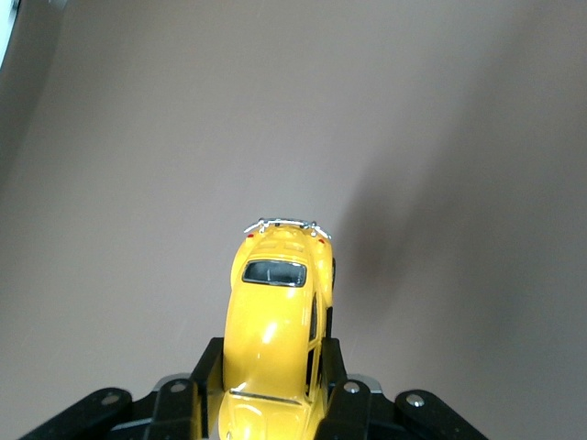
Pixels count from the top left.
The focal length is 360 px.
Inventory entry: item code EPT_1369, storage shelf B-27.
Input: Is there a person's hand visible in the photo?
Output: No, there isn't.
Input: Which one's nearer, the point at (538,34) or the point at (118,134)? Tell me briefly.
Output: The point at (538,34) is in front.
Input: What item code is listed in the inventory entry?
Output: The item code listed is EPT_1369.
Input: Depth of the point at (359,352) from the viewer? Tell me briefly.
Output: The camera is 13.7 in from the point at (359,352).
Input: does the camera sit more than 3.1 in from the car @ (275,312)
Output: yep
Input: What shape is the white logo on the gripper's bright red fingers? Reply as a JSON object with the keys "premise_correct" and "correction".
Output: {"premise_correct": false, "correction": "The gripper's fingers are black, not bright red, and no white logo can be seen on them."}
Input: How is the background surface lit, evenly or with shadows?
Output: It is unevenly lit, with a soft dark shadow on the right side.
